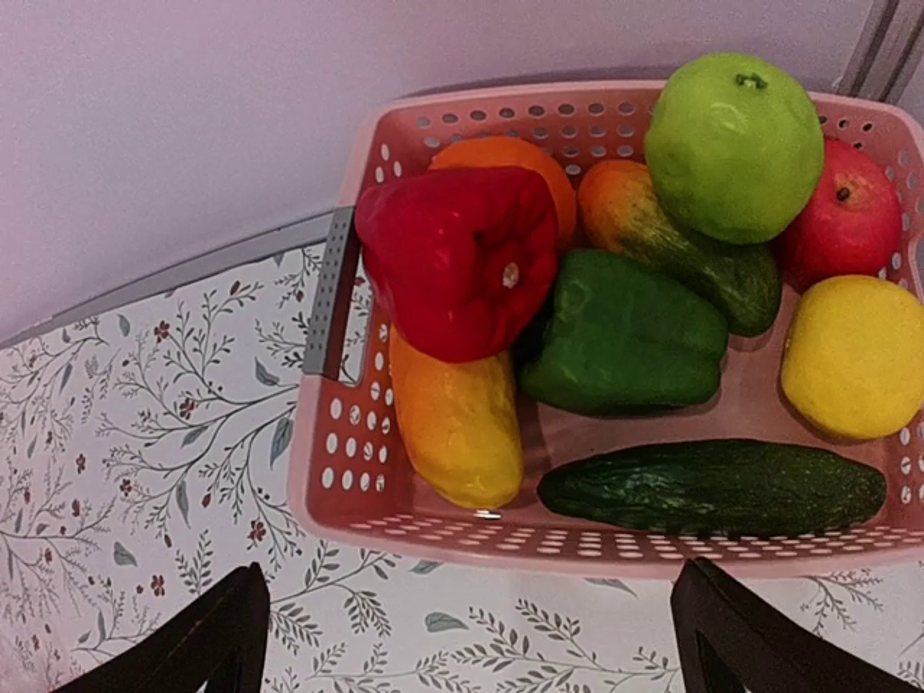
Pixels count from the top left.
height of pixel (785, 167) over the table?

113 millimeters

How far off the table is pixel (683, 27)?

78 millimeters

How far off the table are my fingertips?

149 millimeters

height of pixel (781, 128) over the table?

122 millimeters

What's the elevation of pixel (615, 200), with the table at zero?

50 millimeters

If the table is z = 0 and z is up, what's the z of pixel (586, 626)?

0 millimeters

